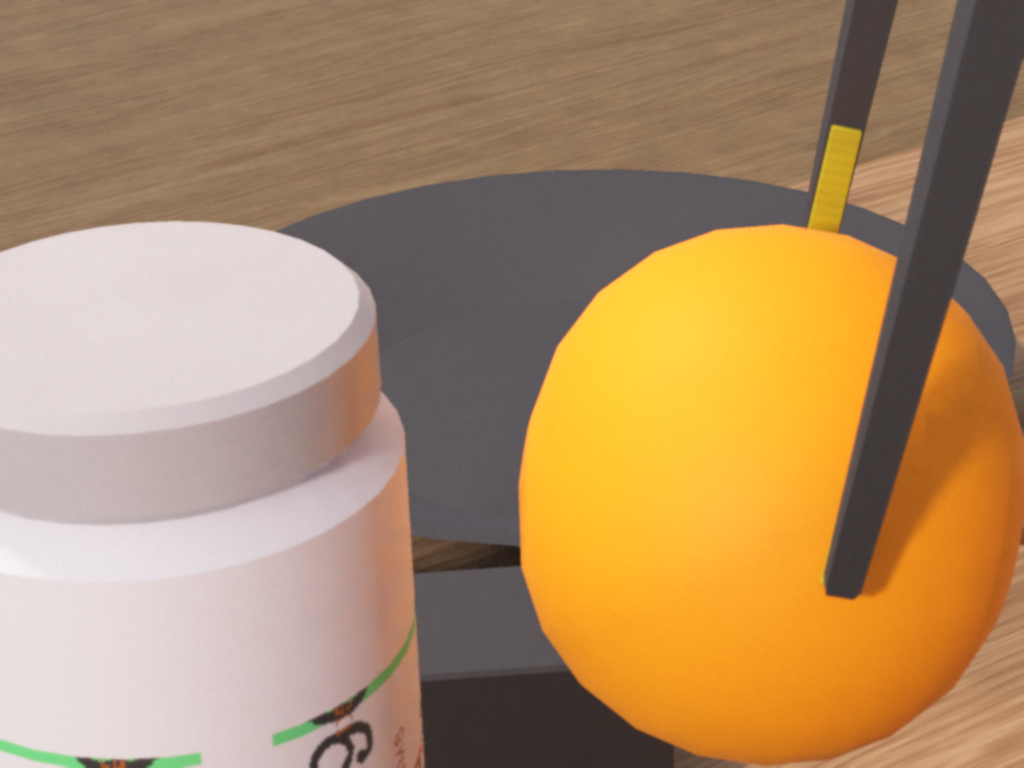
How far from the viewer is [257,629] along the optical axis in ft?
1.044

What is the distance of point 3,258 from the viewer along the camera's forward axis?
0.347 meters

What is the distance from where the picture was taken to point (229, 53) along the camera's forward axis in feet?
11.692

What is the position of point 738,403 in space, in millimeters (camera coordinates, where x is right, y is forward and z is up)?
(29, 340, -2)

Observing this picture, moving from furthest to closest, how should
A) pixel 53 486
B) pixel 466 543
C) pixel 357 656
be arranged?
1. pixel 466 543
2. pixel 357 656
3. pixel 53 486

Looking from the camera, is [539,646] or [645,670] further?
[539,646]

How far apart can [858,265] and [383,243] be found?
315 mm

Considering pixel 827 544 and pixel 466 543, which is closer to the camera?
pixel 827 544

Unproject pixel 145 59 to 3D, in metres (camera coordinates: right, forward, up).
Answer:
(-0.490, 3.554, 0.434)

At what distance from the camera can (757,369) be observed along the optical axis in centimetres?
34.2

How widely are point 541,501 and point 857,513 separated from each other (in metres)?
0.050

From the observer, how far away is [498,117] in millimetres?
3311

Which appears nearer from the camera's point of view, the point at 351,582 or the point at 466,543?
the point at 351,582

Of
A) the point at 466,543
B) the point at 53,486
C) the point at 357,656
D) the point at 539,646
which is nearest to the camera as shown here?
the point at 53,486

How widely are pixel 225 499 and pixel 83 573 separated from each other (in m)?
0.019

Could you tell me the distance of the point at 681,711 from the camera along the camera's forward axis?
354mm

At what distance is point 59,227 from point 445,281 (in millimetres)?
2446

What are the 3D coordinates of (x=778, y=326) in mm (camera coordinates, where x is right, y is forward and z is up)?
(35, 345, 7)

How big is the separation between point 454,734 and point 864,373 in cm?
14.6

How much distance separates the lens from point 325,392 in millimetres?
317

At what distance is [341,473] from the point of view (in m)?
0.326

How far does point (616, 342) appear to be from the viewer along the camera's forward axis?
0.354 meters

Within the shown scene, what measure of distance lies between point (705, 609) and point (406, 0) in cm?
344.8
